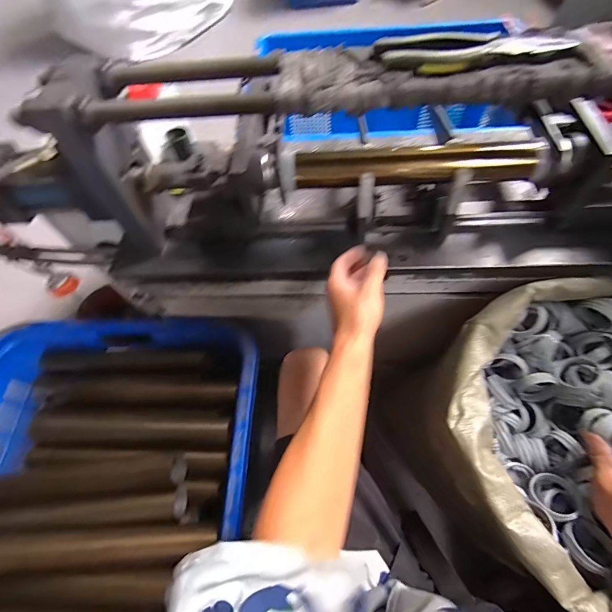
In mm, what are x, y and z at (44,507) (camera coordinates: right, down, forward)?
(-437, 337, 572)

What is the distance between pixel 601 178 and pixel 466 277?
0.211m

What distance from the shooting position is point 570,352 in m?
0.558

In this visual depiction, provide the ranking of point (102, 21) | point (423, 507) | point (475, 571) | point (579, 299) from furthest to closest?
1. point (102, 21)
2. point (423, 507)
3. point (475, 571)
4. point (579, 299)

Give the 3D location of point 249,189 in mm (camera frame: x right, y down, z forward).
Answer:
(-83, -170, 501)

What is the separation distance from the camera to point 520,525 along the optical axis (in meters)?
0.413

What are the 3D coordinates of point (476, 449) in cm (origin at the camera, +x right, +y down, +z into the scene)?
(22.6, 19.0, 45.3)

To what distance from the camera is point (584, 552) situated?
1.392 feet

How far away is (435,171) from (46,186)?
0.573 metres

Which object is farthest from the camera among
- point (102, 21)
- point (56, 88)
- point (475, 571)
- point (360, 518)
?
point (102, 21)

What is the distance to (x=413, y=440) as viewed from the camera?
893 mm

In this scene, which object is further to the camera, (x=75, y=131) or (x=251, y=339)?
(x=251, y=339)

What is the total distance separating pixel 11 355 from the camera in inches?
28.40

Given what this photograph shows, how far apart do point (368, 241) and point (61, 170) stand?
0.461 meters

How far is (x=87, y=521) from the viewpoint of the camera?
560 mm

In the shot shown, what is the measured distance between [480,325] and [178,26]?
8.070ft

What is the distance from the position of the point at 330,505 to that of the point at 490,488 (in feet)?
0.783

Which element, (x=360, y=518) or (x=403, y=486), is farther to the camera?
(x=403, y=486)

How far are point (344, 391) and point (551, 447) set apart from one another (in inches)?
16.00

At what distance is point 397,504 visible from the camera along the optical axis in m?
0.824

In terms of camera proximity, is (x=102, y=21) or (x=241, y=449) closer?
(x=241, y=449)

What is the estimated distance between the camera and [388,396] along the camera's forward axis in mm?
924

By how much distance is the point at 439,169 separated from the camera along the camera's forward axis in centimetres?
49.0
